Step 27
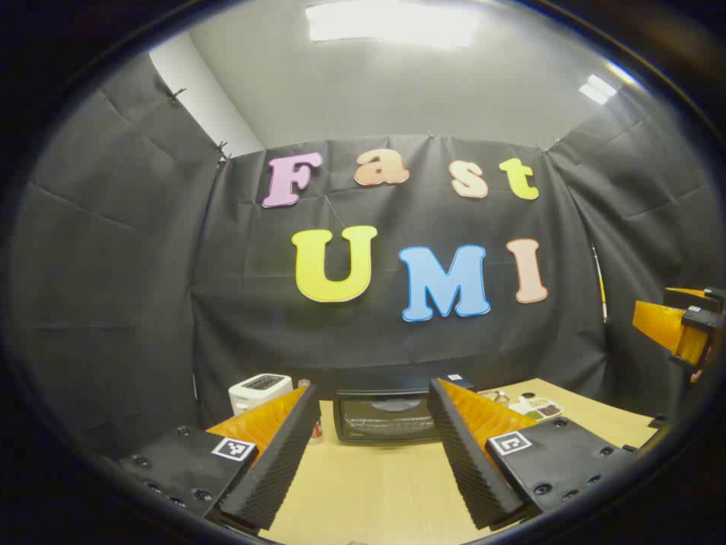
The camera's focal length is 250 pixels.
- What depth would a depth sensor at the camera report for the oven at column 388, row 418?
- approx. 49.3cm
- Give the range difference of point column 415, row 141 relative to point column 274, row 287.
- approx. 16.3cm
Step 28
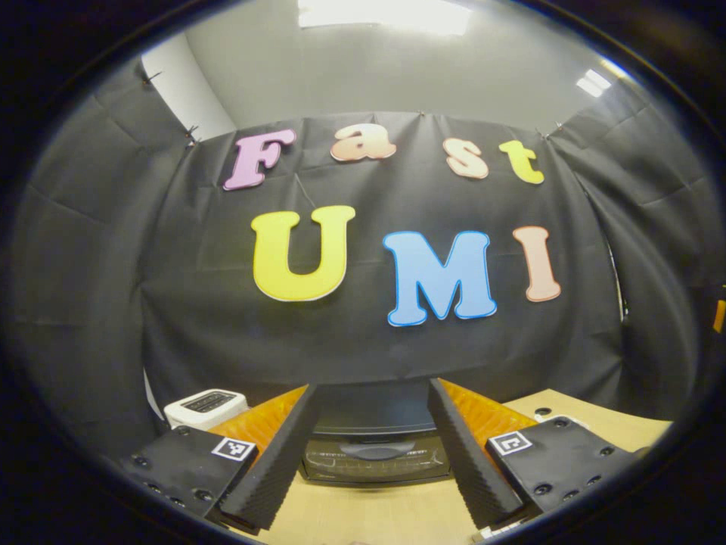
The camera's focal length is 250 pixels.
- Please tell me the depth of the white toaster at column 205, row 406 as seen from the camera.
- approx. 37.7cm
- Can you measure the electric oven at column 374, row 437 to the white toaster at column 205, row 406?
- approx. 38.9cm
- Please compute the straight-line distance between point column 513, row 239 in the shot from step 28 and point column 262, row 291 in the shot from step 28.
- approx. 85.9cm
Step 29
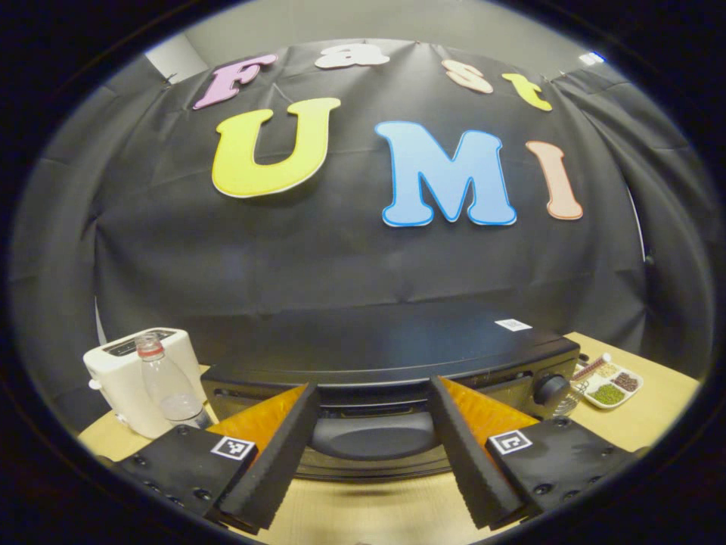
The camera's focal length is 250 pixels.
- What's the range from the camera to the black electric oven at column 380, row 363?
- approx. 17.5cm
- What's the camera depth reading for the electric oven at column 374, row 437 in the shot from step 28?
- approx. 29.1cm
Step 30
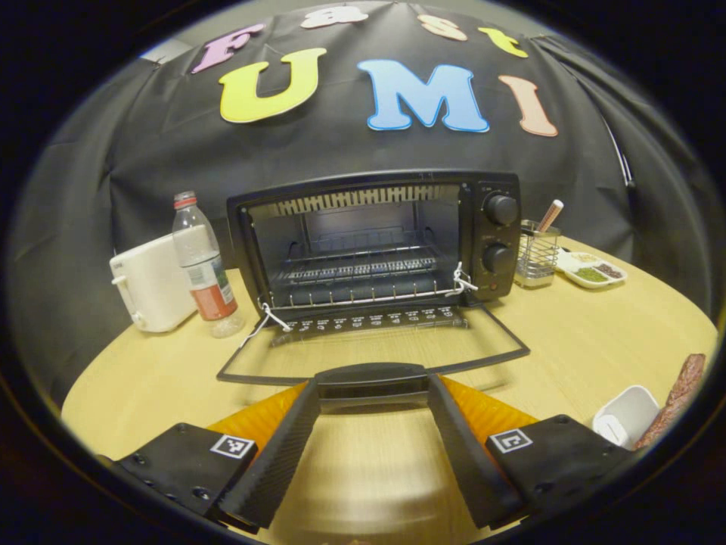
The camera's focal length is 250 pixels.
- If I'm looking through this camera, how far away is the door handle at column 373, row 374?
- approx. 15.4cm
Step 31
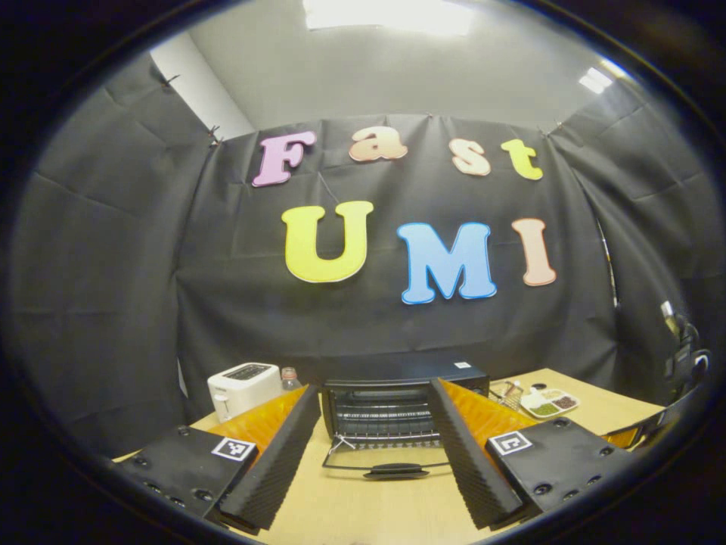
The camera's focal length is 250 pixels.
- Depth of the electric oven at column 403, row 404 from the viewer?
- approx. 55.2cm
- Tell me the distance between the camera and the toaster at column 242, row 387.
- approx. 44.1cm
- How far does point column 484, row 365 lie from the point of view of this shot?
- approx. 73.1cm
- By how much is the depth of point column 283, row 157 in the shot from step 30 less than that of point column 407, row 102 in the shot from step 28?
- 103.3cm
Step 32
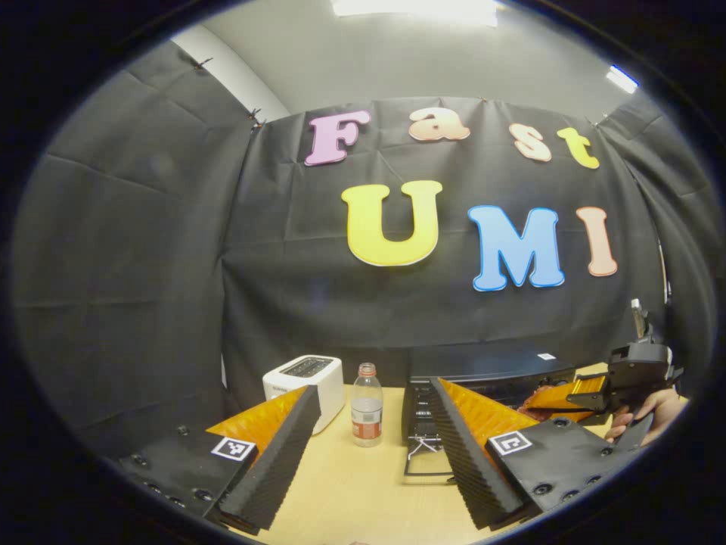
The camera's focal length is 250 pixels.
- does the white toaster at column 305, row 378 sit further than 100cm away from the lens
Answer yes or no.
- no
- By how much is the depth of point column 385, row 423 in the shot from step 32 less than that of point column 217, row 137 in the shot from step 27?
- 81.1cm
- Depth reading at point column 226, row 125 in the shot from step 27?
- approx. 141.6cm
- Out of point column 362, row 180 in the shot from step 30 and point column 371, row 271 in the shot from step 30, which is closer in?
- point column 362, row 180 in the shot from step 30
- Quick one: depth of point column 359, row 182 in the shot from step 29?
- approx. 48.9cm
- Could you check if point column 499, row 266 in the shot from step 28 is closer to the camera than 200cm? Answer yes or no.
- yes
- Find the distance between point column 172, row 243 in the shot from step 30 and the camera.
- approx. 32.9cm
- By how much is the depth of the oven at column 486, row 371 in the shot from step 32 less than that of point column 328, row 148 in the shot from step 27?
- 73.3cm
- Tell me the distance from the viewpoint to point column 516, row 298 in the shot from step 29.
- approx. 50.7cm
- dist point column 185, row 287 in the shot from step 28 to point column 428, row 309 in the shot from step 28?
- approx. 79.8cm
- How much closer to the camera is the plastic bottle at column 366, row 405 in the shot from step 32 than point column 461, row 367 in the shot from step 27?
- 41.8cm
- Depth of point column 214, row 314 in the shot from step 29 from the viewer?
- approx. 47.3cm
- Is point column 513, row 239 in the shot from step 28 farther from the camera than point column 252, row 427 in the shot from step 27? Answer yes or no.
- yes
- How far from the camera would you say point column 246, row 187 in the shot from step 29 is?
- approx. 46.7cm
